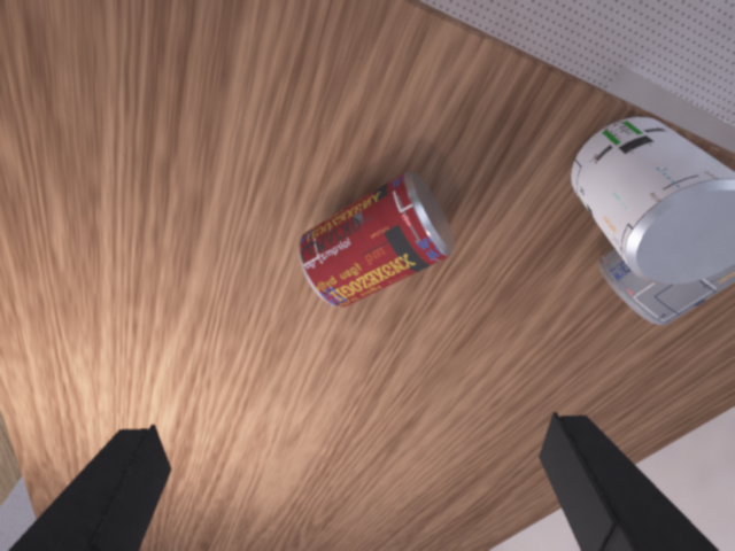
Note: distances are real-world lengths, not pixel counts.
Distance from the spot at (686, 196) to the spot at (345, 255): 212 mm
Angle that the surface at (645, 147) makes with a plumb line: 0°
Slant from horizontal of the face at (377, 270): 3°
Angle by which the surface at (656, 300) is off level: 22°
